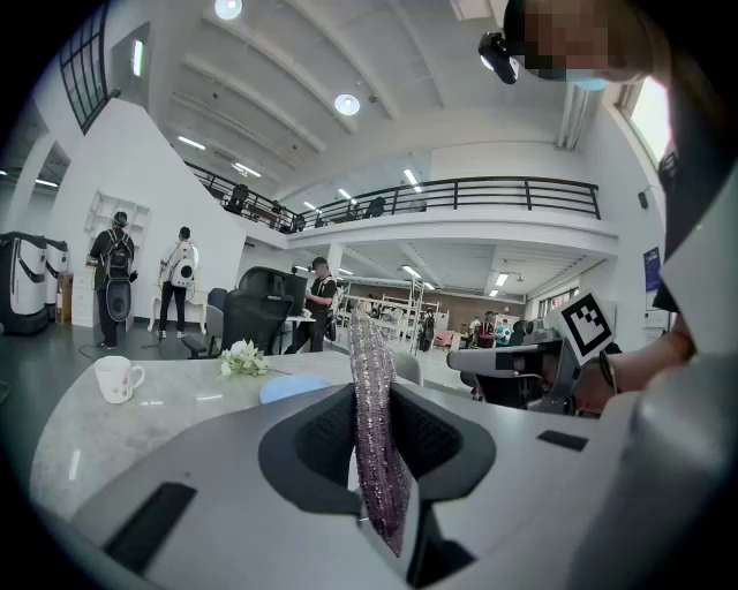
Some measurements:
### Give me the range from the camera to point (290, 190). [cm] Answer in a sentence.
It's 486.7 centimeters away.

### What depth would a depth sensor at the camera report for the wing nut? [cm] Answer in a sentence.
I don't see the wing nut anywhere in the frame.

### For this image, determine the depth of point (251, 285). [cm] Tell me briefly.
Roughly 88.3 centimeters.

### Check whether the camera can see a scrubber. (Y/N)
Y.

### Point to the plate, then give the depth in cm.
(295, 387), 53.6 centimeters

